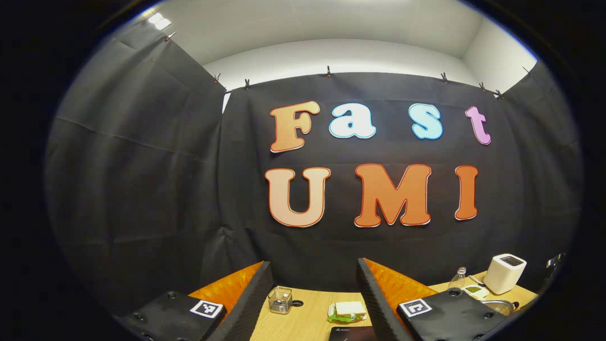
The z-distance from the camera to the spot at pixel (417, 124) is 30.0 inches.
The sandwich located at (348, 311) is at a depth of 16.5 inches.
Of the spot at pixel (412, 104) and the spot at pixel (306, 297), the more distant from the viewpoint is the spot at pixel (412, 104).
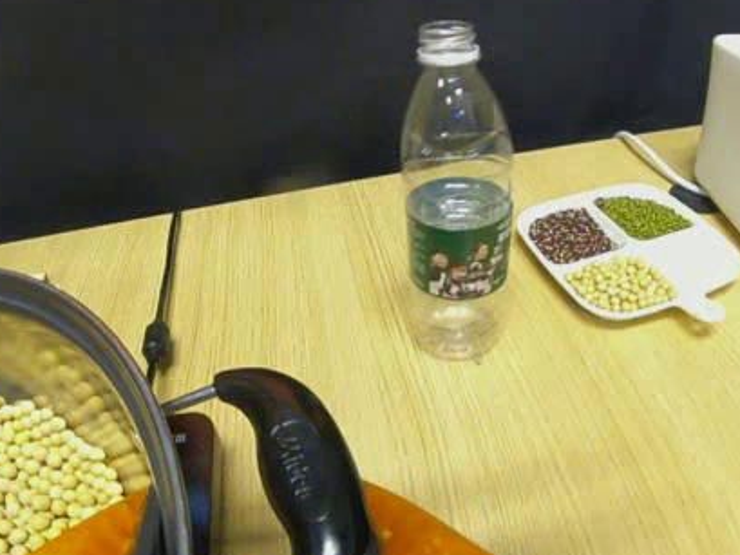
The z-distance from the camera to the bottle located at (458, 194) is 11.5 inches.
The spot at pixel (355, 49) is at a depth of 22.1 inches.
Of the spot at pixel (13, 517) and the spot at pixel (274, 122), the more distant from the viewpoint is the spot at pixel (274, 122).
